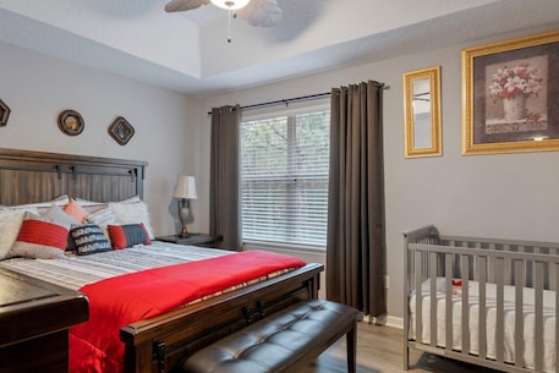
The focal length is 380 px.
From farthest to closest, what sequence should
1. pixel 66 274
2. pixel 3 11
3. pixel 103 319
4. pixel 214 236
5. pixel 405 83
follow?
pixel 214 236, pixel 405 83, pixel 3 11, pixel 66 274, pixel 103 319

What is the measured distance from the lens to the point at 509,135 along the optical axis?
2987mm

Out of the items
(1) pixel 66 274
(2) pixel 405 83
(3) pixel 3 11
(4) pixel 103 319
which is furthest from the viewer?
(2) pixel 405 83

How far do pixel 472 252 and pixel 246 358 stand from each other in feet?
5.18

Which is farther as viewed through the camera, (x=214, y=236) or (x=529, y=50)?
(x=214, y=236)

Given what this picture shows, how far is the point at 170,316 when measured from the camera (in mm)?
1580

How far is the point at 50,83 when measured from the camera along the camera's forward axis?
3.35m

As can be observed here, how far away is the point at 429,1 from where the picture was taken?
2.79 metres

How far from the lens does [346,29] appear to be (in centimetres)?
311

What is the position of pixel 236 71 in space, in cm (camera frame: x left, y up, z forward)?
(43, 112, 380)

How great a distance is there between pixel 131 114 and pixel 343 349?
10.3 feet

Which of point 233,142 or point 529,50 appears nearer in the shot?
point 529,50

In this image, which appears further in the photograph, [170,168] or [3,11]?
[170,168]

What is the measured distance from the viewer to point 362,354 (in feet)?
9.05

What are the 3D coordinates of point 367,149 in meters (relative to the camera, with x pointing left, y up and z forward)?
(-0.78, 0.32, 3.46)

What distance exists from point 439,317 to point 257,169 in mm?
2516

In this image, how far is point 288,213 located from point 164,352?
8.84ft

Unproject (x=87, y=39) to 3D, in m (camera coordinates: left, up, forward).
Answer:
(1.53, 1.16, 3.01)

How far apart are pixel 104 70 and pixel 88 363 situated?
3.09 meters

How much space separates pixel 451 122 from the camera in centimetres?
322

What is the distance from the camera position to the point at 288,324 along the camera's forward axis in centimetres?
204

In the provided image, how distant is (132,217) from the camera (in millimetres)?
3605

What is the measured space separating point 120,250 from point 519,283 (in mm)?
2857
